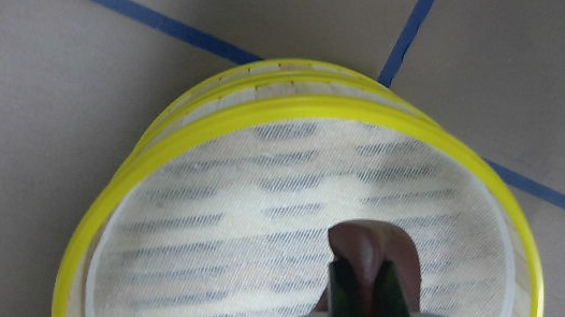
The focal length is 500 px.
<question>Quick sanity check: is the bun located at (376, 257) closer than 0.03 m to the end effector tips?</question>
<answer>Yes</answer>
